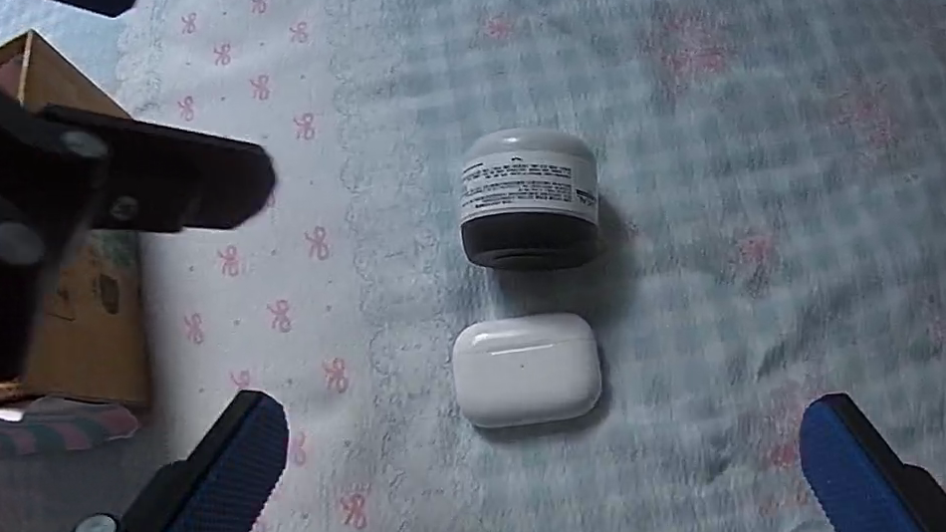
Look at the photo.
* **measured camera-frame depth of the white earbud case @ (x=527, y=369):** 23.5 cm
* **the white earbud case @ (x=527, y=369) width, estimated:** 6.0 cm
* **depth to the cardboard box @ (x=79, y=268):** 21.3 cm
